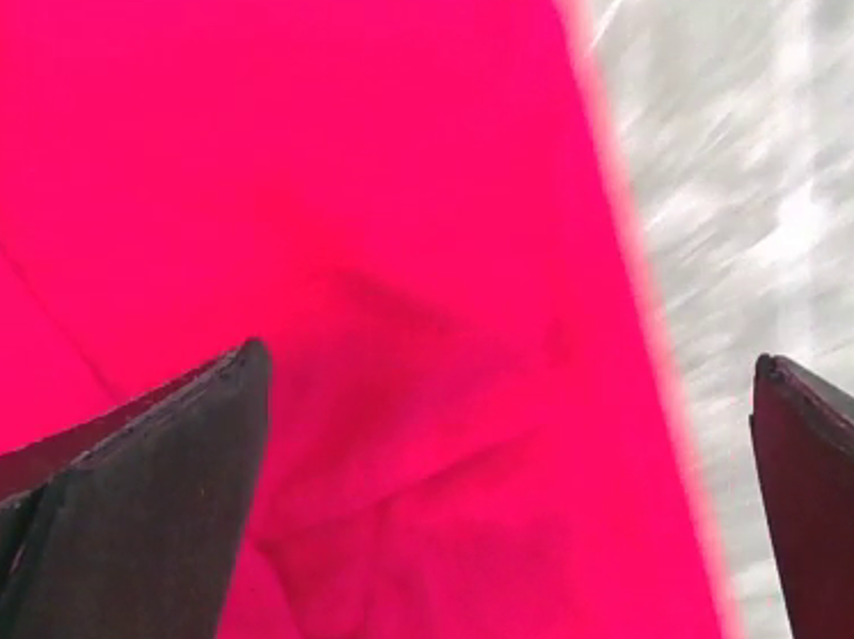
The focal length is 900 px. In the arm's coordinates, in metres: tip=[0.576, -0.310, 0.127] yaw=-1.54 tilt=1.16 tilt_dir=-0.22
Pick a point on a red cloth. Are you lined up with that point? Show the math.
Red cloth: pixel (168, 99)
Going straight down, the gripper lands at: (329, 401)
Error right in the image ≈ -0.047 m
Error up in the image ≈ 0.077 m
Image right, in the arm's axes = (cos(yaw), sin(yaw)) = (cos(-1.54), sin(-1.54)) = (0.031, -1.000)
Image up, in the arm's axes = (-sin(yaw), cos(yaw)) = (1.000, 0.031)
Move = error right × image right + error up × image up = -0.047 × (0.031, -1.000) + 0.077 × (1.000, 0.031) = (0.076, 0.049) m
New position = tip + move = (0.576, -0.310) + (0.076, 0.049) = (0.652, -0.261) m
Distance to move = √(0.076² + 0.049²) = 0.090 m
Lined up (within 0.02 m)? 0.090 ≥ 0.02, so no
